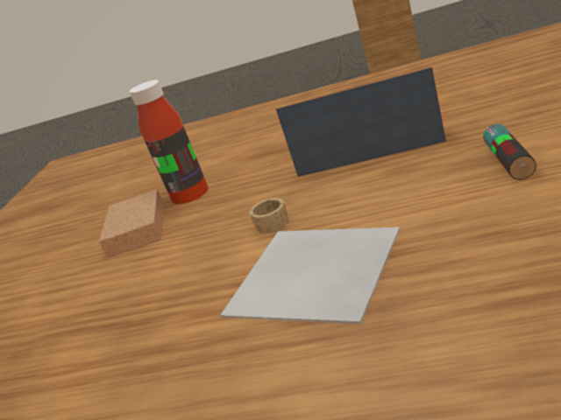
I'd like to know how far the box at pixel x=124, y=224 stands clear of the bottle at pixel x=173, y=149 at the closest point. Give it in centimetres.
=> 0.8
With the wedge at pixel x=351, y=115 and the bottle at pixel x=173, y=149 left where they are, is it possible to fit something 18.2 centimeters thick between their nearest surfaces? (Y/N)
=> N.
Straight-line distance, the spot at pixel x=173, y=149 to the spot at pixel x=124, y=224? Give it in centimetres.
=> 8.9
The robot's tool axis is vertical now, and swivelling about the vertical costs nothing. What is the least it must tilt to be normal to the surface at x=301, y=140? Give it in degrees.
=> 90
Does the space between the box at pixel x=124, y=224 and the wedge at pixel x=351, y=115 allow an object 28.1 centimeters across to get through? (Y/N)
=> N.
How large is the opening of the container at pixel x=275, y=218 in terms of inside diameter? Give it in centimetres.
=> 2.5
